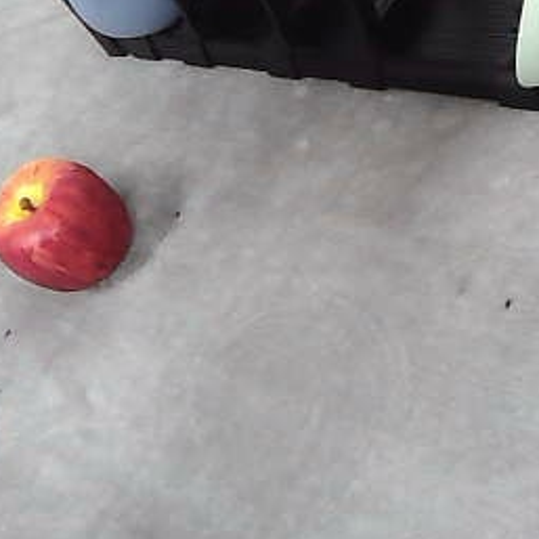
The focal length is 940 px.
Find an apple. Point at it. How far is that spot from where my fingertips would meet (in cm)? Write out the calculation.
Where the fingertips would meet: pixel (336, 407), depth ≈ 13.4 cm
Apple: pixel (61, 229), depth ≈ 50.4 cm
Ahead = object depth - fingertip depth = 50.4 - 13.4 = 37.0 cm
Right of the fingertips ≈ -14.7 cm
Down from the fingertips ≈ -2.4 cm
Total distance = √(ahead² + right² + down²) = √(37.0² + (-14.7)² + (-2.4)²) = 39.9 cm
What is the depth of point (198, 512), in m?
0.44
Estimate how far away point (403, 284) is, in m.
0.47
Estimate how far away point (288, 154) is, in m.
0.55
